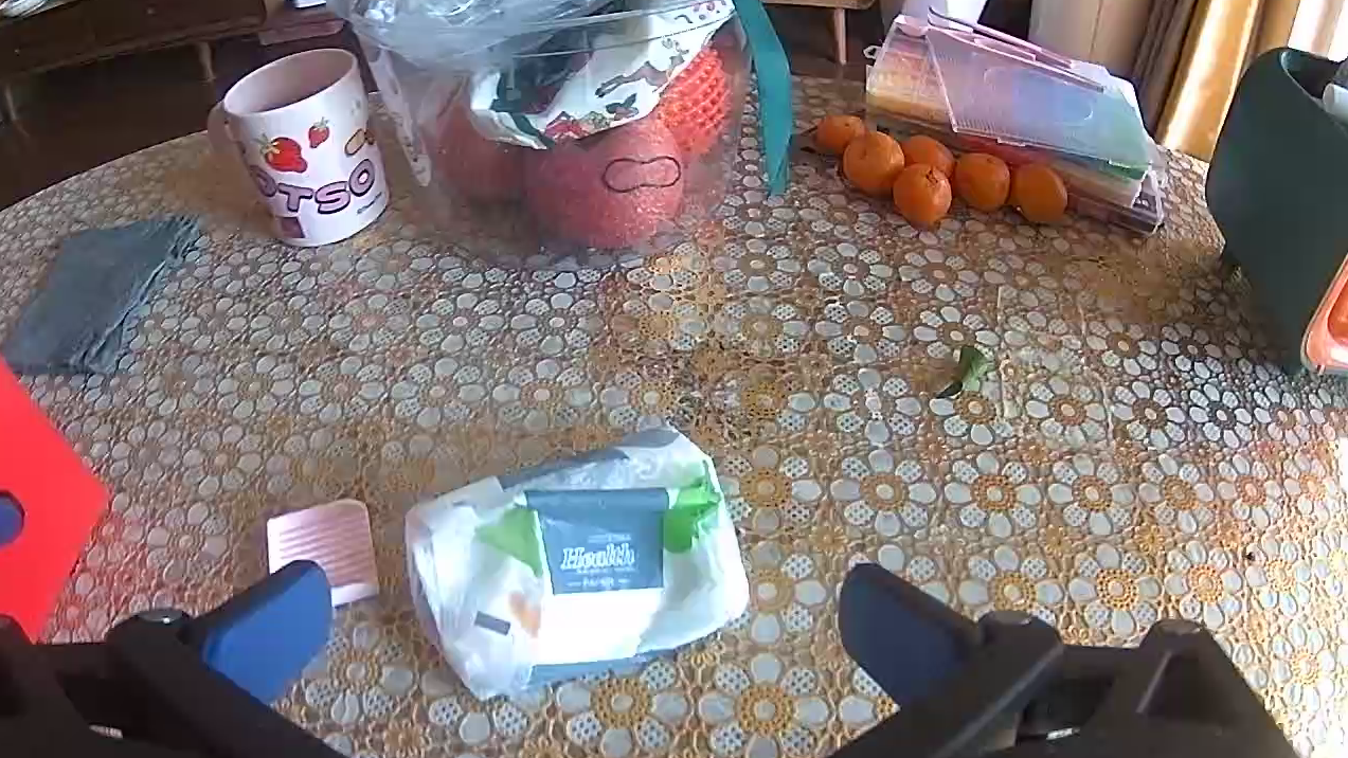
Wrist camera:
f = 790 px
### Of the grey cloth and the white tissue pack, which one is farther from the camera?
The grey cloth.

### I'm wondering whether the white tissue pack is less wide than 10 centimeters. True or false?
True.

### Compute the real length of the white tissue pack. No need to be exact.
11 centimeters.

